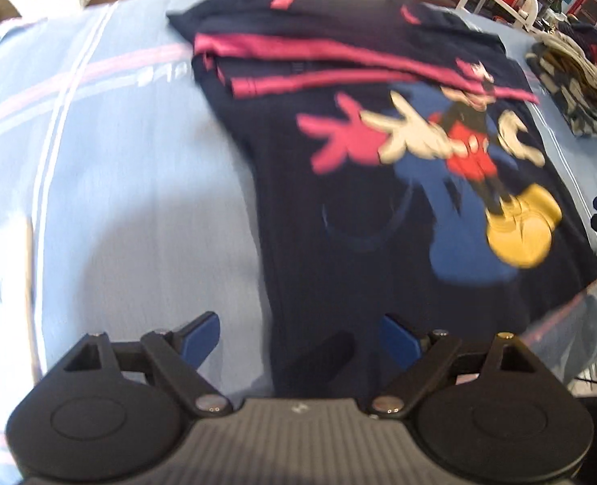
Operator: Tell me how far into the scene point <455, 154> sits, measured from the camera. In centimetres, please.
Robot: about 26.4 centimetres
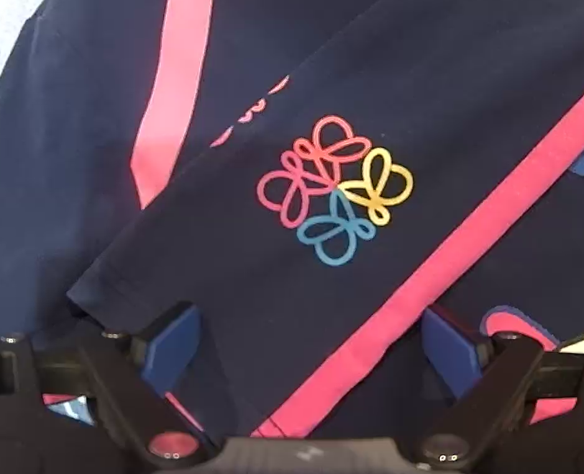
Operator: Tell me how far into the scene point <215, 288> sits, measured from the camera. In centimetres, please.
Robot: about 15.7 centimetres
